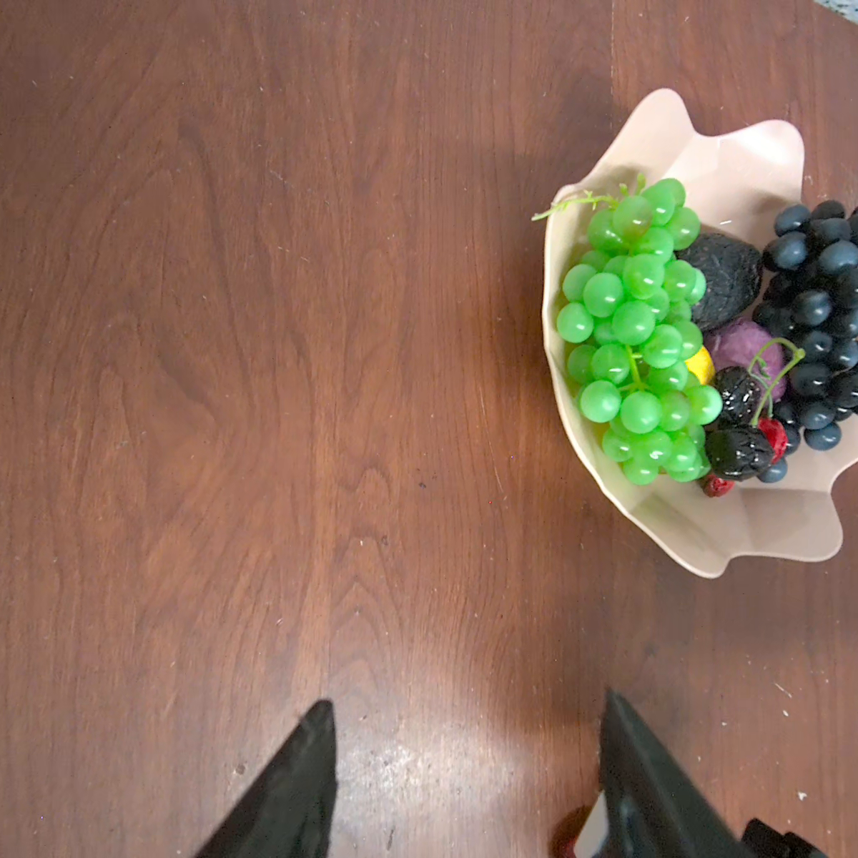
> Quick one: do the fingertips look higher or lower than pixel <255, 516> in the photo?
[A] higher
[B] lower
B
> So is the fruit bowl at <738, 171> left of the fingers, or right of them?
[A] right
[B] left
A
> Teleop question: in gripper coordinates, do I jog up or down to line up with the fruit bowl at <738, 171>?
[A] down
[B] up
B
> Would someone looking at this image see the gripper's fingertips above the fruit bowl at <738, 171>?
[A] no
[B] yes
A
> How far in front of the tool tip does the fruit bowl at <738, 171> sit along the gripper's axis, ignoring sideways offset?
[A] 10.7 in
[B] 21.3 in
A
